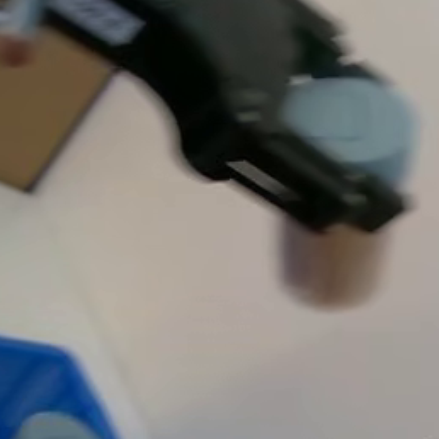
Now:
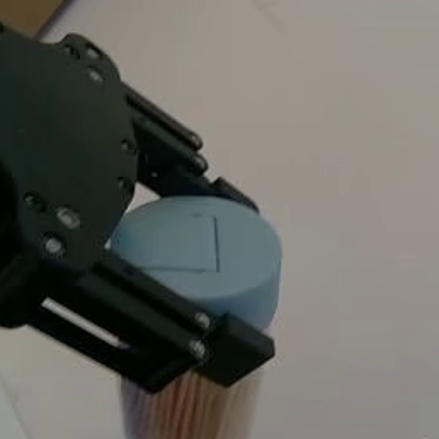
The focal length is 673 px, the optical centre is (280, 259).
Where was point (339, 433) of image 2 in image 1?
out of view
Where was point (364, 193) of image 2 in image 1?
out of view
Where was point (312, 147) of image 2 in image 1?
hidden
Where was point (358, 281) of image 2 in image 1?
out of view
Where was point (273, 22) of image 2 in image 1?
[366, 0]
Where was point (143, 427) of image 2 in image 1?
moved
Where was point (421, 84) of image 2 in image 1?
out of view
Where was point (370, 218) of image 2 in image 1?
out of view
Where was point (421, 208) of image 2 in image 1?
out of view
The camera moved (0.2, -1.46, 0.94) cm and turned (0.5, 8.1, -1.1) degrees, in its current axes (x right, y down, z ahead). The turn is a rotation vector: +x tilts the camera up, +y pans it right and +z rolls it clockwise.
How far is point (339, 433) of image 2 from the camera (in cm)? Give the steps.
Match in image 1: out of view, so can't triangulate
Depth by eye ≈ 43.0 cm
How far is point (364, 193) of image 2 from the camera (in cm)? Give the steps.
Match in image 1: out of view, so can't triangulate
Depth by eye ≈ 47.3 cm
